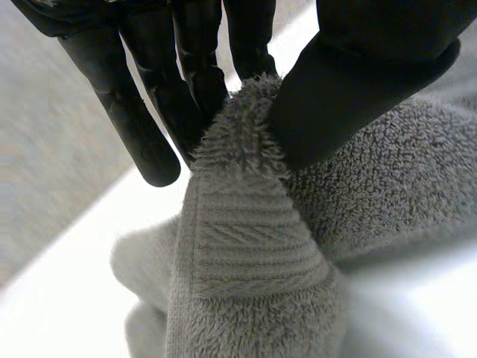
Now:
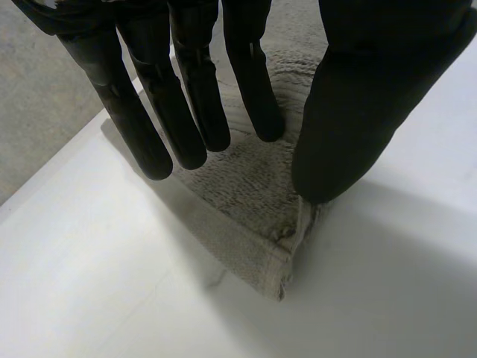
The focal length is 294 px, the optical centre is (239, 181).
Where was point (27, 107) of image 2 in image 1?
[31, 205]
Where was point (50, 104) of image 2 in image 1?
[50, 201]
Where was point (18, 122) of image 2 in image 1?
[21, 218]
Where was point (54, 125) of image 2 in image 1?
[53, 218]
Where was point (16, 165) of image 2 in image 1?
[16, 256]
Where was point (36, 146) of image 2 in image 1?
[36, 237]
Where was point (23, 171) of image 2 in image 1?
[22, 260]
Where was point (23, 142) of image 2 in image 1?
[24, 234]
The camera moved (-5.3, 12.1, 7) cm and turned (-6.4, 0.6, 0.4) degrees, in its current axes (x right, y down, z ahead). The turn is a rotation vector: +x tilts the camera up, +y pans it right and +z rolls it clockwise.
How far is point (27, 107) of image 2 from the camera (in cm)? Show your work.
Match in image 1: (31, 205)
Lens distortion: small
With the camera's turn undone = (31, 205) rotated by (6.4, -0.6, -0.4) degrees = (27, 174)
Disparity in y = 174 - 107 = 67 px
Pixels from centre = 174 - 181 = -7 px
Depth = (focal length × move down - pixels from centre × move ahead) / disparity = (294 × 12.1 - (-7) × 7) / 67 = (3557.4 - (-49)) / 67 = 3606.4 / 67 = 53.8 cm
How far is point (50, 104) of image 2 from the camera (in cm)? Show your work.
Match in image 1: (50, 201)
Lens distortion: small
With the camera's turn undone = (50, 201) rotated by (6.4, -0.6, -0.4) degrees = (46, 169)
Disparity in y = 169 - 104 = 65 px
Pixels from centre = 169 - 181 = -12 px
Depth = (focal length × move down - pixels from centre × move ahead) / disparity = (294 × 12.1 - (-12) × 7) / 65 = (3557.4 - (-84)) / 65 = 3641.4 / 65 = 56.0 cm
